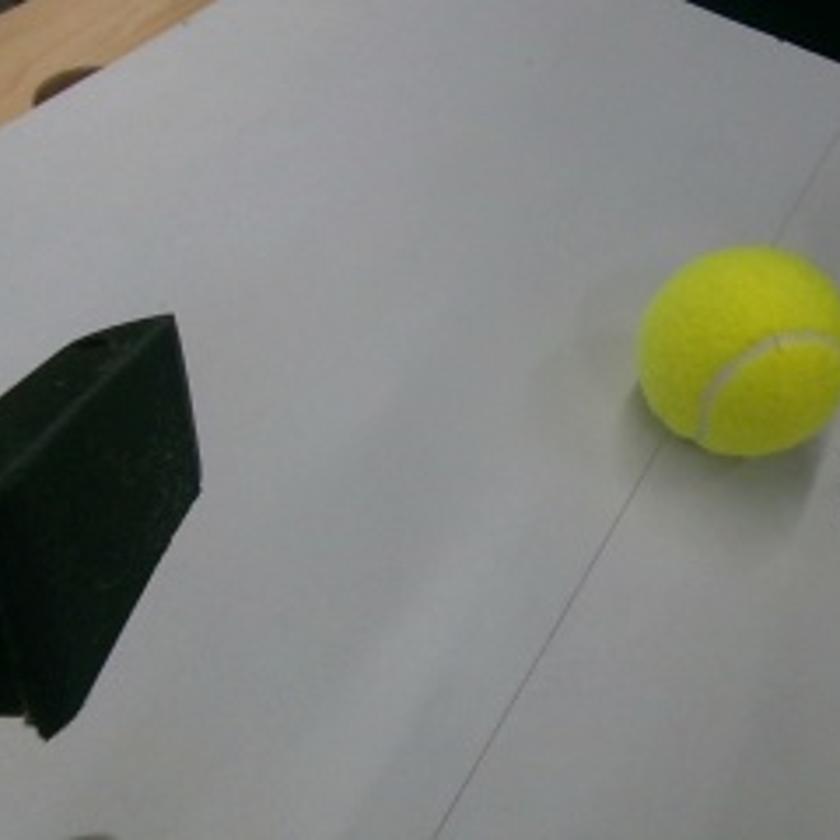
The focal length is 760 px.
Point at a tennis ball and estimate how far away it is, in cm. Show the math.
Location: (747, 348)
Opposite edges: (747, 246), (747, 453)
Size in the image = 453 - 246 = 207 px
True size ≈ 6.3 cm
Distance = focal length × true size / size in the image = 760 × 6.3 / 207 = 23.1 cm
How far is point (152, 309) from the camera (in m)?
0.27
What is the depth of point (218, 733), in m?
0.20
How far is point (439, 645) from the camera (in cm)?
21.7
